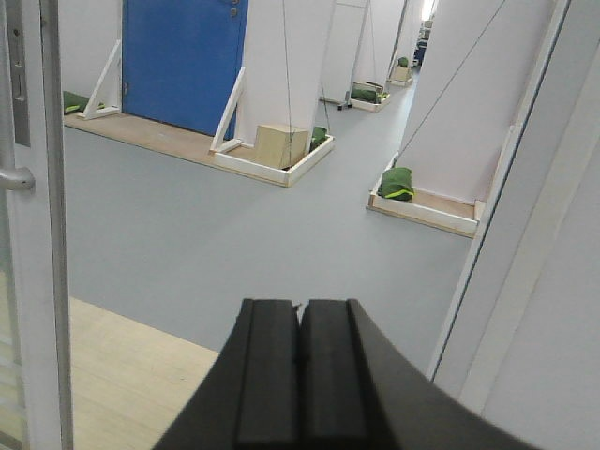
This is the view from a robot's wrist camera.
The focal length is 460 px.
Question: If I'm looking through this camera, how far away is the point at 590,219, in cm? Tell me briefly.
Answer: Roughly 43.6cm.

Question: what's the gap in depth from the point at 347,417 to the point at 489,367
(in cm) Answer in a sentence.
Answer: I'd say 43.6cm.

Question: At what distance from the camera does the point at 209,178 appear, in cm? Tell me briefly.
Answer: 269.6cm or so.

